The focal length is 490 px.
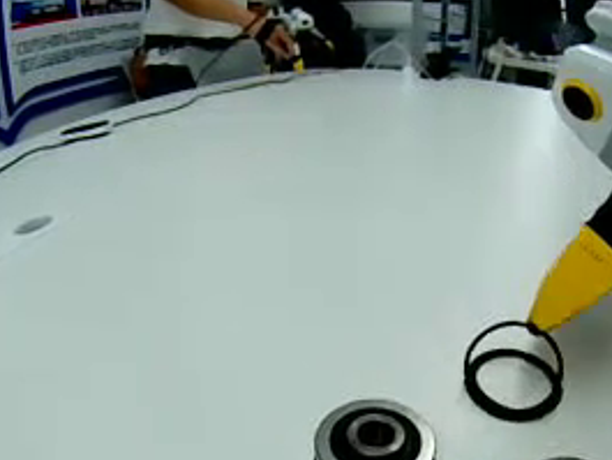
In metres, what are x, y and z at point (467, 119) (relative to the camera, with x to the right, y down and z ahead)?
(0.273, -0.202, 0.807)

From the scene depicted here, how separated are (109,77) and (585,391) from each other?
273.4 centimetres

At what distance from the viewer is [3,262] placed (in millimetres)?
357

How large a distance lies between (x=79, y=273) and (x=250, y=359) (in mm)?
170

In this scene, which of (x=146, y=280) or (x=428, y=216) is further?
(x=428, y=216)

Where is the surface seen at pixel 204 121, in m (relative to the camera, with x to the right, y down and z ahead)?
(-0.176, -0.195, 0.836)

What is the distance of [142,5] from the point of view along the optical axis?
2.49 meters

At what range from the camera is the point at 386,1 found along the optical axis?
248.1 centimetres

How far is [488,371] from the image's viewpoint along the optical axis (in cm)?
20.8

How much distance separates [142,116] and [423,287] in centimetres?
85.0

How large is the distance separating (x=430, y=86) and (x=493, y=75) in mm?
3044

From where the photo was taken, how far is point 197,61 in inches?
60.71

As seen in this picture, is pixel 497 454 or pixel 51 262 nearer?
pixel 497 454

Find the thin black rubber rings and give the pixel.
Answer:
(516, 371)

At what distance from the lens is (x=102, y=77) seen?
7.944ft

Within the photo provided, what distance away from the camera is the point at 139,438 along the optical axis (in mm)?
179

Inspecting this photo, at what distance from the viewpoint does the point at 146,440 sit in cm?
17.7

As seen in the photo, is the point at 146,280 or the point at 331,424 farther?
the point at 146,280
